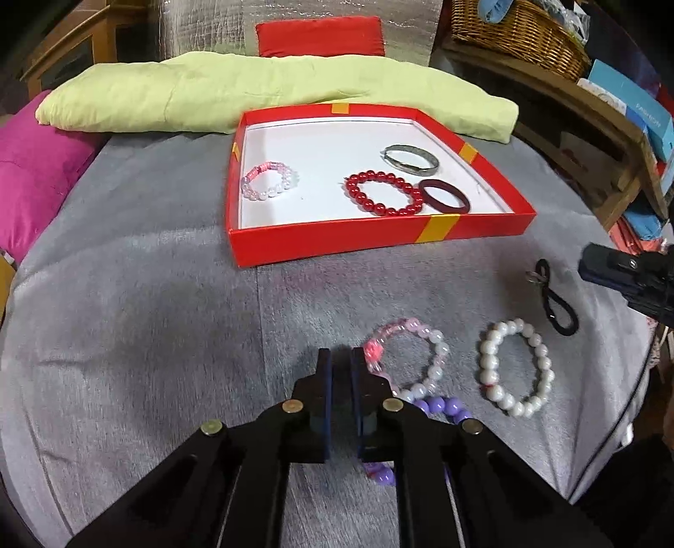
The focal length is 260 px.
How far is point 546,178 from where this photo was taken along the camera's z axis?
0.347 meters

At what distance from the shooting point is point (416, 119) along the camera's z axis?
330 mm

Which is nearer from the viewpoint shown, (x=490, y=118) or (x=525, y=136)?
(x=490, y=118)

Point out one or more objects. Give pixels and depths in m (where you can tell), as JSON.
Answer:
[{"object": "grey blanket", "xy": [148, 295], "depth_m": 0.140}, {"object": "red box", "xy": [337, 247], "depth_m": 0.163}, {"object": "white bead bracelet", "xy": [515, 367]}, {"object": "purple bead bracelet", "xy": [442, 407]}, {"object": "black hair tie", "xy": [556, 304]}, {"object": "pink-and-white bead bracelet", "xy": [407, 358]}]

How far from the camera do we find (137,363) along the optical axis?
0.113 m

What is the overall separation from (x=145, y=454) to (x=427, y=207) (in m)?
0.262

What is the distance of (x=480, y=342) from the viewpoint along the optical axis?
0.455ft

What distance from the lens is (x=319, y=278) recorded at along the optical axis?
15.8cm

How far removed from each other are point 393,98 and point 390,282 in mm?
336

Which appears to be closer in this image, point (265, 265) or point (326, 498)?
point (326, 498)

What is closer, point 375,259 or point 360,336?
point 360,336

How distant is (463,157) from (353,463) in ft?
1.088

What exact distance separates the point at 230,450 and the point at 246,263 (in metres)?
0.115

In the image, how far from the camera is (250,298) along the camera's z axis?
0.147m

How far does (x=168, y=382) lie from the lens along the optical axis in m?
0.111

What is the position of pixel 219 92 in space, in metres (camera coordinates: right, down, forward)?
(-0.155, -0.259, 0.241)

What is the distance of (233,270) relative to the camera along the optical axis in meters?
0.158

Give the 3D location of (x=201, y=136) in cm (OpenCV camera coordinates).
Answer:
(-19.1, -21.7, 28.3)
